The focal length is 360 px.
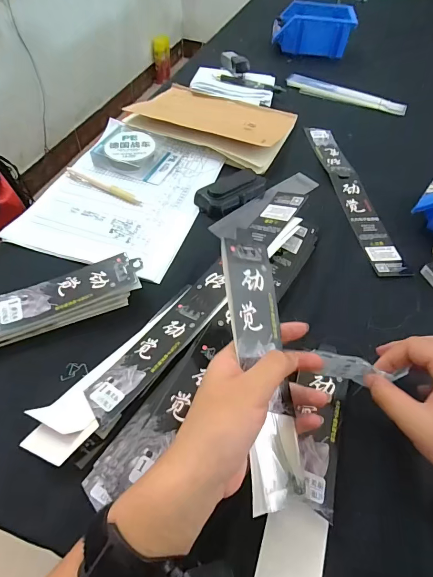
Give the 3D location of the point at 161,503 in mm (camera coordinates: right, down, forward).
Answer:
(-32, 127, 212)

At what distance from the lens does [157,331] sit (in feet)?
1.190

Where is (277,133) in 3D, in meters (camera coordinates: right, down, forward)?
(0.101, -0.254, 0.588)

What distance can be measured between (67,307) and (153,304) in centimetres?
8.8

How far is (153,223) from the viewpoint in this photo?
475 mm

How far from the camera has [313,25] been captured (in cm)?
79.5

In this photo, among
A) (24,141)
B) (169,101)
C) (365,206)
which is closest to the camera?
(365,206)

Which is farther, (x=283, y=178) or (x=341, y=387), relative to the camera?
(x=283, y=178)

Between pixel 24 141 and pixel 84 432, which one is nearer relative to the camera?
pixel 84 432

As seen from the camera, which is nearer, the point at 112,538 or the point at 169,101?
the point at 112,538

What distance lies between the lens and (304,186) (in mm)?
536

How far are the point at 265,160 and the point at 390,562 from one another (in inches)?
19.58

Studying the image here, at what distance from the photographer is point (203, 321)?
35.6 centimetres

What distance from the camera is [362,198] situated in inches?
20.97

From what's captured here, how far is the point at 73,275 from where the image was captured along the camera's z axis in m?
0.380

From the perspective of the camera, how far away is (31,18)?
1251 millimetres

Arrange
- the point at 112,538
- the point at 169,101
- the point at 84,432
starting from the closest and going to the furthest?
the point at 112,538
the point at 84,432
the point at 169,101

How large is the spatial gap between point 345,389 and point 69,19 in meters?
1.756

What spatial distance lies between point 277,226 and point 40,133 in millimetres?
1384

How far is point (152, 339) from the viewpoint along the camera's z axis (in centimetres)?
35.4

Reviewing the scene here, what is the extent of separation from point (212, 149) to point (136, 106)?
0.165 meters

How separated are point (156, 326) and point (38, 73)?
4.668 feet

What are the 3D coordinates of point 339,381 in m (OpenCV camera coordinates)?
(0.118, 0.089, 0.345)
